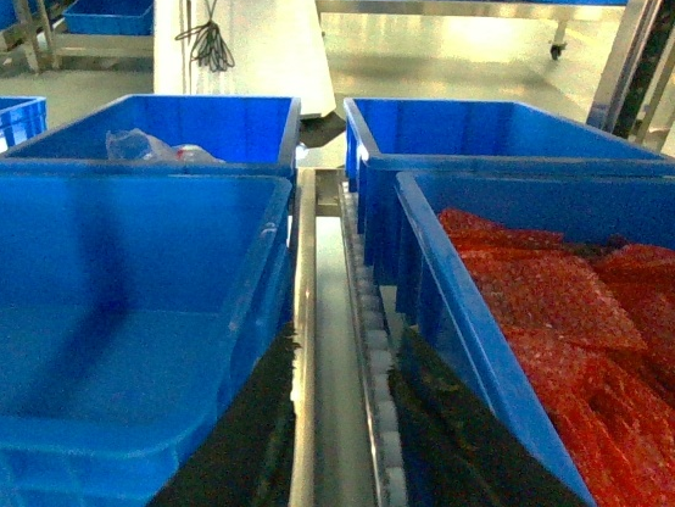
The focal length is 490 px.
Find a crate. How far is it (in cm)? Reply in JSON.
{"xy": [251, 132], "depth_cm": 101.0}
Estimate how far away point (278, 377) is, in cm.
8.3
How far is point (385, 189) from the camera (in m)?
0.584
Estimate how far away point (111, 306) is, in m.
0.569
